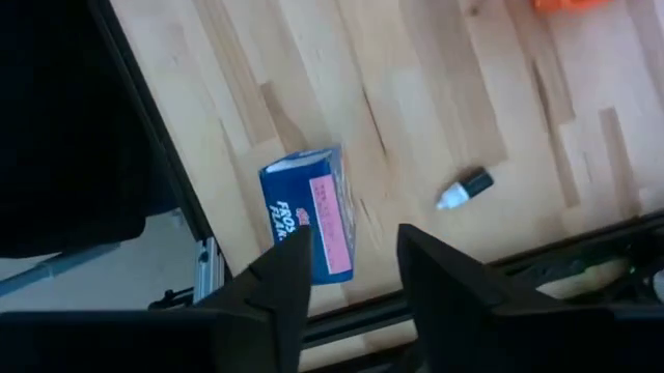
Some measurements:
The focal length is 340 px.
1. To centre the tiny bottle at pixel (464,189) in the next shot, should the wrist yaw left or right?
right
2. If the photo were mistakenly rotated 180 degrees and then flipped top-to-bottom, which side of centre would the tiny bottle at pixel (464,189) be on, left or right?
left
